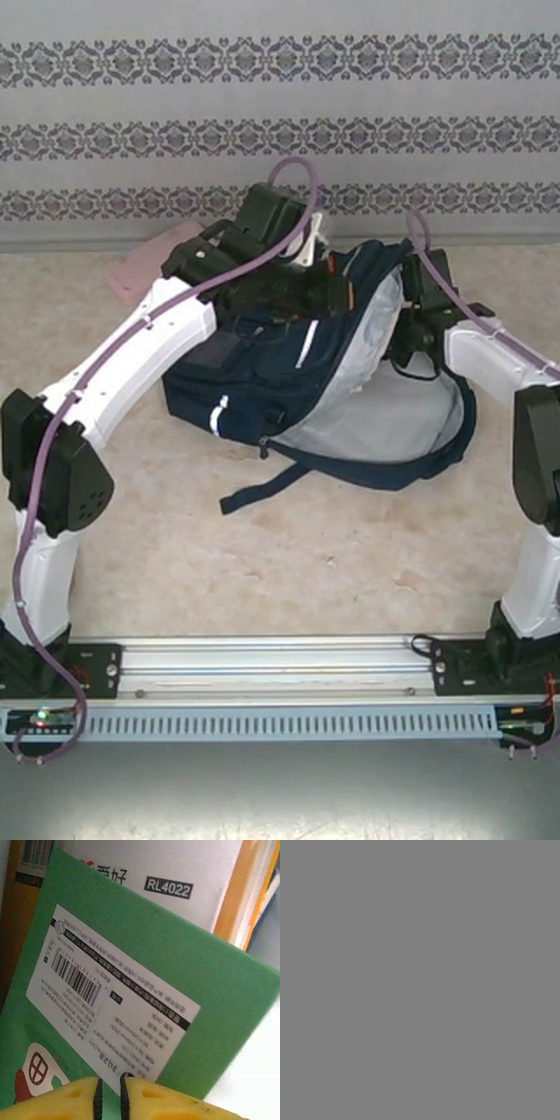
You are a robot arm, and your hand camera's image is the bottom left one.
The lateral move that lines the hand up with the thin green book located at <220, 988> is 3 cm right.
